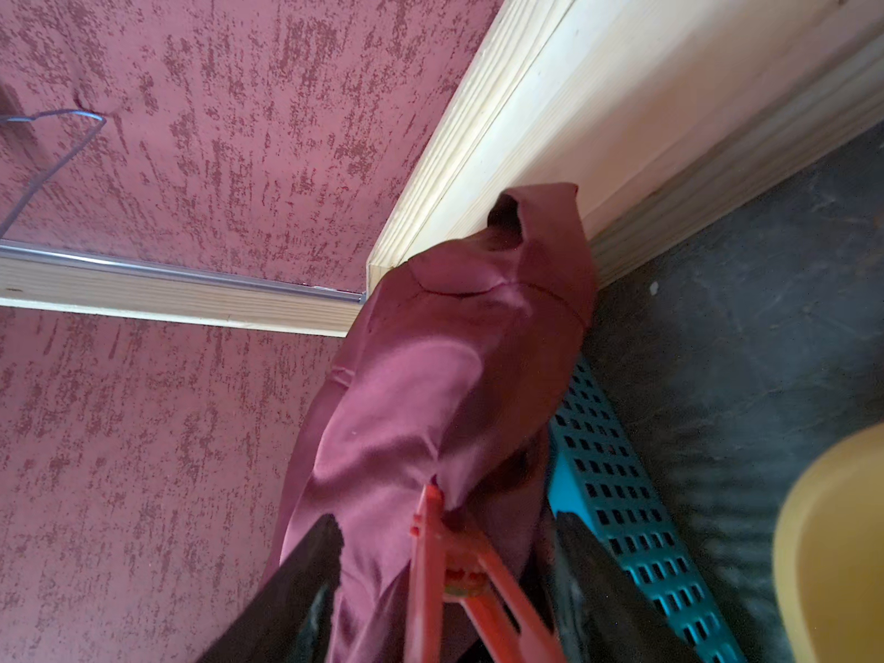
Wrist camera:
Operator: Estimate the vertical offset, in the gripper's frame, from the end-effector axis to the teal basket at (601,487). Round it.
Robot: 5 cm down
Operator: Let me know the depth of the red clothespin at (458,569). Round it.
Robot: 8 cm
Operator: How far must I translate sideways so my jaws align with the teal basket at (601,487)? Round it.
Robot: 7 cm right
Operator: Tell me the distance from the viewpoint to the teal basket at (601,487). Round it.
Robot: 18 cm
